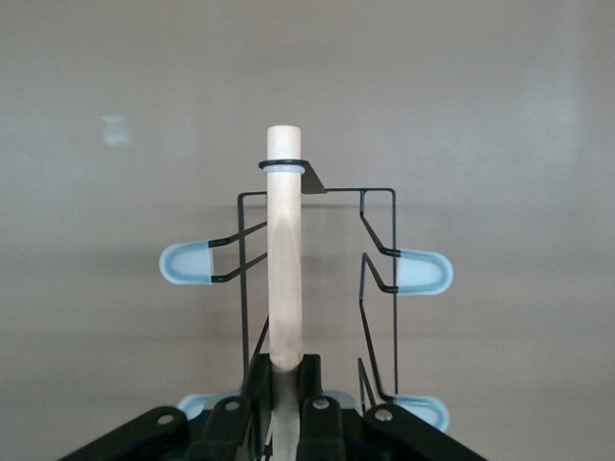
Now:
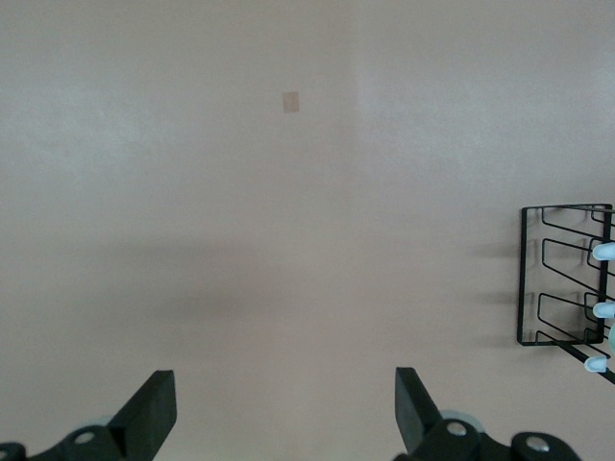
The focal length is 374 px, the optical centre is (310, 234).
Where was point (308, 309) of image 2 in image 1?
hidden
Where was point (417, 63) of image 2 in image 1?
[288, 80]
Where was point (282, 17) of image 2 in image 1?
[101, 15]
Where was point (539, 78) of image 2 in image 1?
[452, 102]
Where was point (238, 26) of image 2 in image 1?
[37, 24]
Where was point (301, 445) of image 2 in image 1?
out of view
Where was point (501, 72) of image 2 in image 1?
[401, 93]
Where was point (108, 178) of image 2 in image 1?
out of view
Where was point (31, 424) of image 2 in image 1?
out of view
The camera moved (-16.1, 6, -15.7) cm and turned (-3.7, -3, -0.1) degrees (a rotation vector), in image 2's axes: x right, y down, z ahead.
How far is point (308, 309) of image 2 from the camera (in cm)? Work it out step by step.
Same point in image 1: hidden, so can't triangulate
Estimated depth ≈ 61.1 cm
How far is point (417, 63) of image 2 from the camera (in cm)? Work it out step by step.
Same point in image 1: (288, 80)
Lens distortion: small
Corrected for the turn = (288, 80) rotated by (3.7, 3, 0.1) degrees = (308, 51)
Shift in x = 308 − 417 = -109 px
Pixels from centre = 308 − 310 = -2 px
Depth = (focal length × move right − pixels from centre × move ahead) / shift = (374 × (-16.1) − (-2) × (-15.7)) / (-109) = (-6021.4 − 31.4) / (-109) = -6052.8 / (-109) = 55.5 cm
